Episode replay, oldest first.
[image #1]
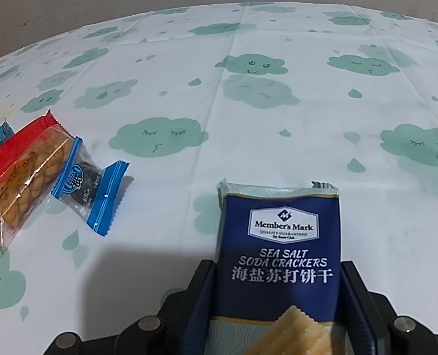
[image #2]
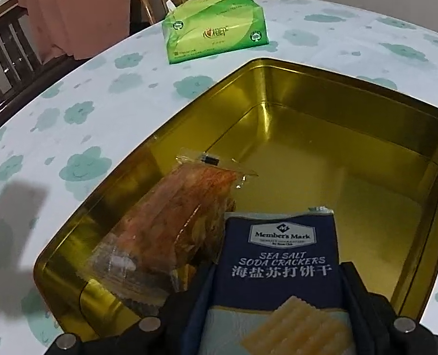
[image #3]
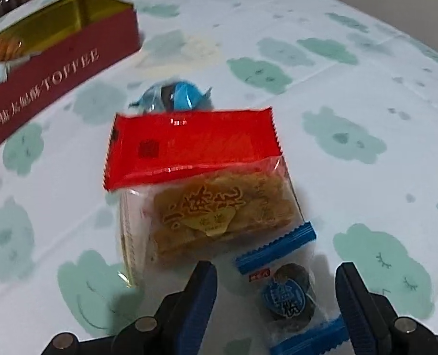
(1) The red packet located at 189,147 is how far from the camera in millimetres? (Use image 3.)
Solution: From the lens, the red packet located at 189,147 is about 175 millimeters away.
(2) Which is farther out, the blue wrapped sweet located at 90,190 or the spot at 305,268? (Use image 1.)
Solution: Comparing the blue wrapped sweet located at 90,190 with the spot at 305,268, the object at greater depth is the blue wrapped sweet located at 90,190.
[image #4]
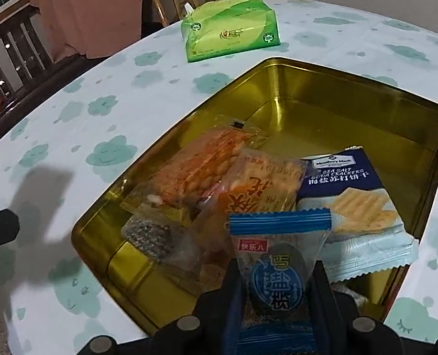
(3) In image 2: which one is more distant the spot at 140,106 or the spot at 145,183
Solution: Between the spot at 140,106 and the spot at 145,183, the one lying at greater depth is the spot at 140,106.
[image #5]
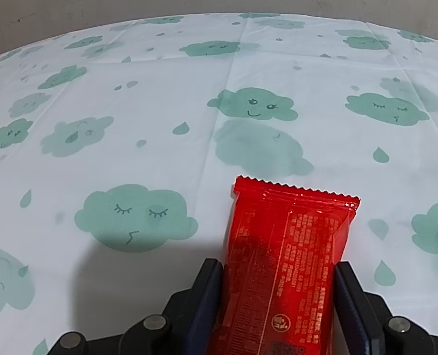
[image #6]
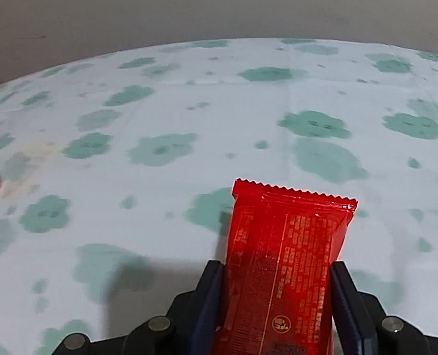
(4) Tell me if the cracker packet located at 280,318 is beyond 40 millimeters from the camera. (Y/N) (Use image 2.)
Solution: Y
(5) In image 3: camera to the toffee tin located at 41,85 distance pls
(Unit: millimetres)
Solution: The image puts the toffee tin located at 41,85 at a depth of 217 millimeters.
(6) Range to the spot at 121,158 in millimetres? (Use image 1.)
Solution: In camera coordinates, the spot at 121,158 has a depth of 190 millimeters.
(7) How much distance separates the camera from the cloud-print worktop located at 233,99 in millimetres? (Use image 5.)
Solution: The z-distance from the camera to the cloud-print worktop located at 233,99 is 220 millimeters.
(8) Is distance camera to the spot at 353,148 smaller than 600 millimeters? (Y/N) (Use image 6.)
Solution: Y
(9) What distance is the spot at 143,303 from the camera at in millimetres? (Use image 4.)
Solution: The spot at 143,303 has a depth from the camera of 182 millimeters.
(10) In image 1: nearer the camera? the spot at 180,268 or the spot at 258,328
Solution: Of the spot at 180,268 and the spot at 258,328, the shallower in depth is the spot at 258,328.
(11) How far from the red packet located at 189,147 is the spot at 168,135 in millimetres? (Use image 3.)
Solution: The Euclidean distance from the spot at 168,135 to the red packet located at 189,147 measures 17 millimeters.
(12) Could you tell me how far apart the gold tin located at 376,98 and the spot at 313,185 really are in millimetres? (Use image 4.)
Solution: Between the gold tin located at 376,98 and the spot at 313,185, the distance is 119 millimeters.
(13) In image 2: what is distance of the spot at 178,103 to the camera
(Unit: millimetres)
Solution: The spot at 178,103 appears at a camera distance of 300 millimeters.
